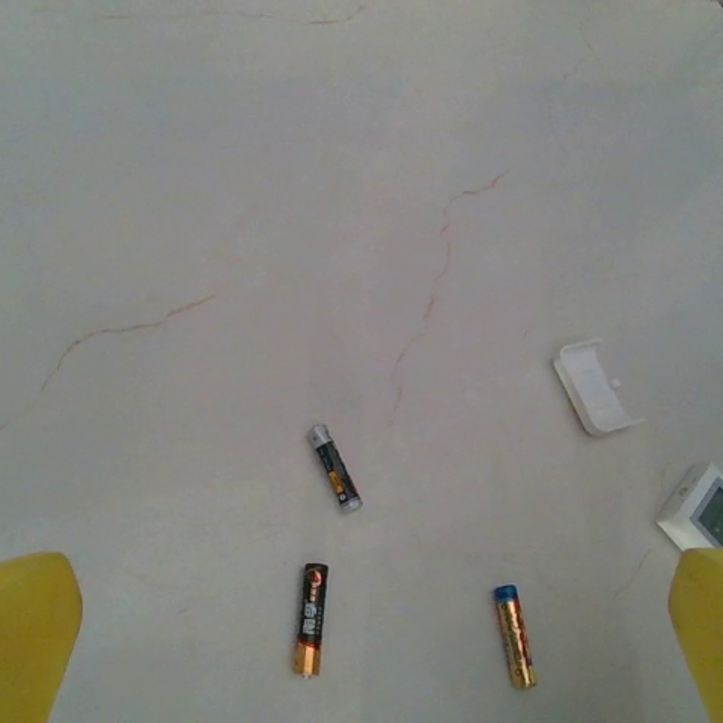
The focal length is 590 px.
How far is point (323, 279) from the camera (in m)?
0.33
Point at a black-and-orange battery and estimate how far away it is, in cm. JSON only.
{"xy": [312, 618], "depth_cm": 24.0}
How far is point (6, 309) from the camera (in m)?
0.27
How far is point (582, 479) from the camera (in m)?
0.32
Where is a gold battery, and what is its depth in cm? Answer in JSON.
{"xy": [515, 636], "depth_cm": 26.4}
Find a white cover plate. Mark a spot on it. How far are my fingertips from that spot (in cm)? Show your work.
Where the fingertips would meet: pixel (373, 581), depth ~ 9.4 cm
White cover plate: pixel (594, 386), depth ~ 35.1 cm
Forward = object depth - fingertip depth = 35.1 - 9.4 = 25.7 cm
Right of the fingertips ~ 13.5 cm
Down from the fingertips ~ -2.0 cm
Straight-line distance = sqrt(forward**2 + right**2 + down**2) = sqrt(25.7**2 + 13.5**2 + (-2.0)**2) = 29.1 cm
